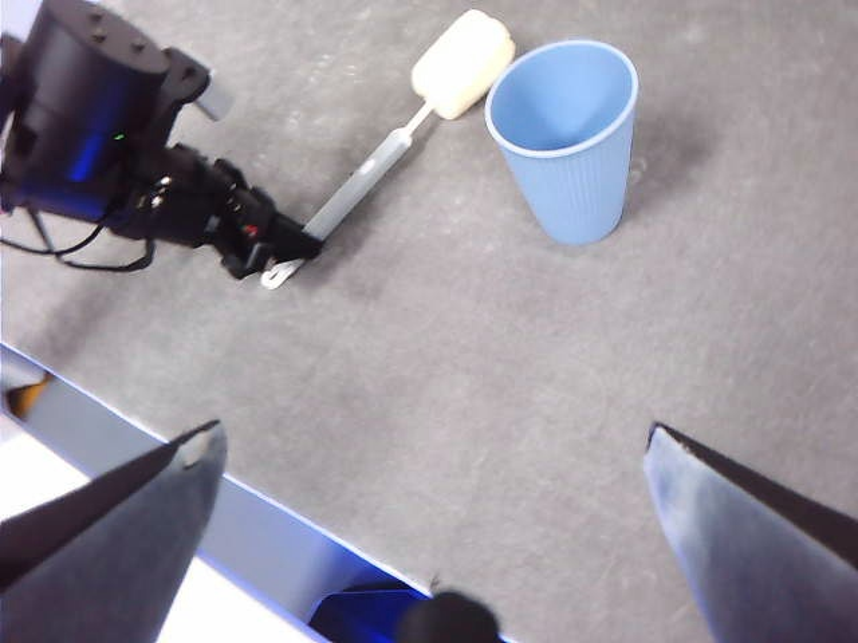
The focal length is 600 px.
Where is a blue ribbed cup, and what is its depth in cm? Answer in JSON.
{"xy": [561, 106], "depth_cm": 37.4}
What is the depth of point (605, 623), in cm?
30.2
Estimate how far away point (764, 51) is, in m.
0.42
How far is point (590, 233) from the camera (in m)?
0.39
